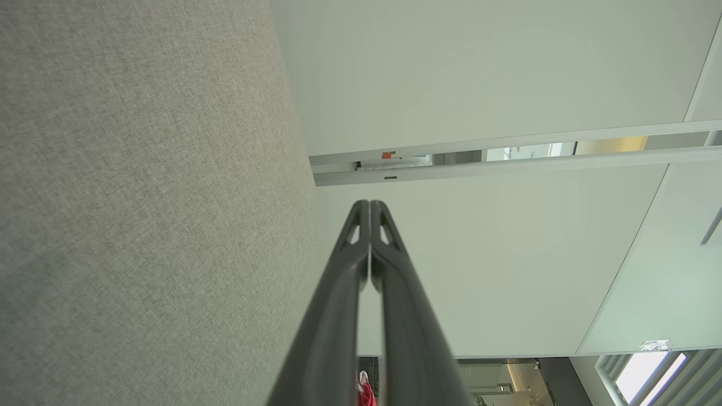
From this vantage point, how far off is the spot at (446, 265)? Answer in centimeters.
About 94.7 cm.
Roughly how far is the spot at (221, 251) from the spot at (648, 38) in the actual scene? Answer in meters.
I get 0.892 m.
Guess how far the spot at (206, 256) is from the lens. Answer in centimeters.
Its depth is about 19.9 cm.
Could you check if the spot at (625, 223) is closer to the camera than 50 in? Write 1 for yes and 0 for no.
1
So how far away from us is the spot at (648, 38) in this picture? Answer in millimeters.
It's about 552 mm away.
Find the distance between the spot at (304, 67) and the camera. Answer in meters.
I'd say 0.660 m.
